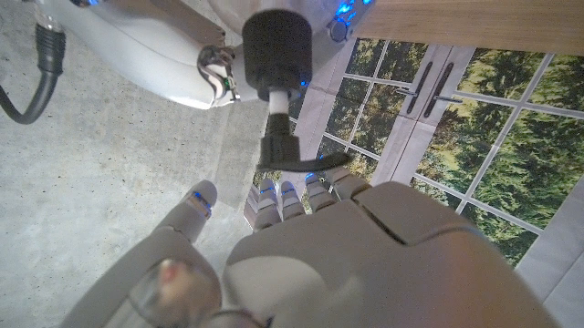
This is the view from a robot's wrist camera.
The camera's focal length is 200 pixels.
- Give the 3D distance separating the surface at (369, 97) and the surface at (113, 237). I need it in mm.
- Approximately 1121 millimetres
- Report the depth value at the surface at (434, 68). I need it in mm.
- Approximately 512 millimetres
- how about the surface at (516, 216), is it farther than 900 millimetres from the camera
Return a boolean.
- False
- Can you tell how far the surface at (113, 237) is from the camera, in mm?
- Approximately 865 millimetres
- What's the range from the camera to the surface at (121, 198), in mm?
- Approximately 818 millimetres
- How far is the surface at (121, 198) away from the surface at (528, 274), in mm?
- Approximately 1200 millimetres
